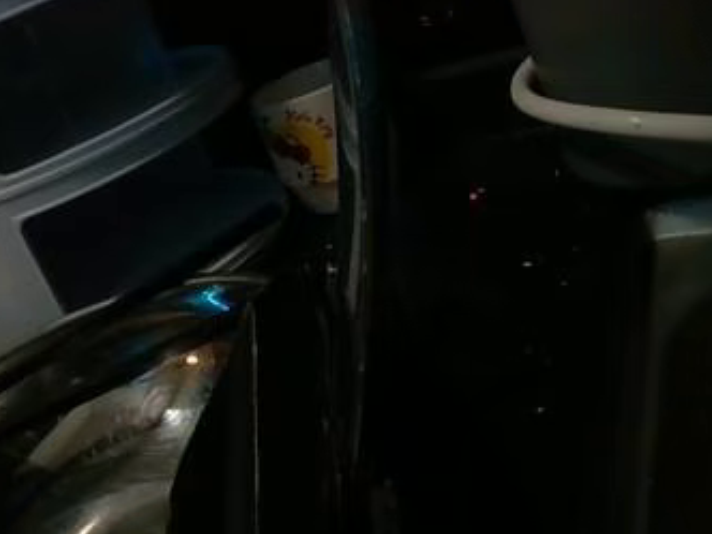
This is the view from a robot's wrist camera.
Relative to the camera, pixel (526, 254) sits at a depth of 43 cm.
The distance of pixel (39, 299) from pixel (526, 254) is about 26 cm.
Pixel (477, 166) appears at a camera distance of 53 cm.
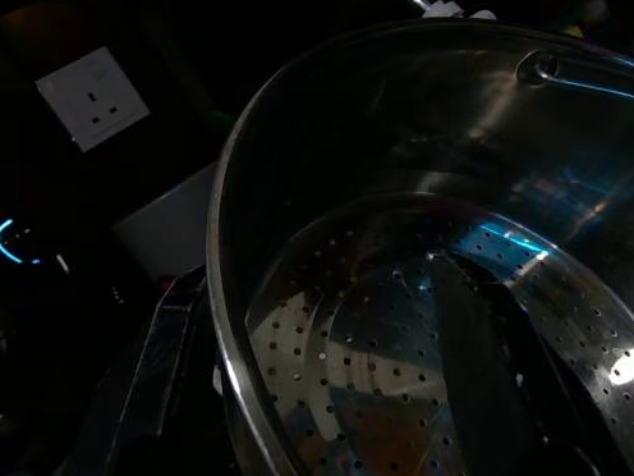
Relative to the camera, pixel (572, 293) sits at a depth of 17 cm.
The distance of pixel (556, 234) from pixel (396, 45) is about 8 cm.
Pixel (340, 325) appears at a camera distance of 15 cm.
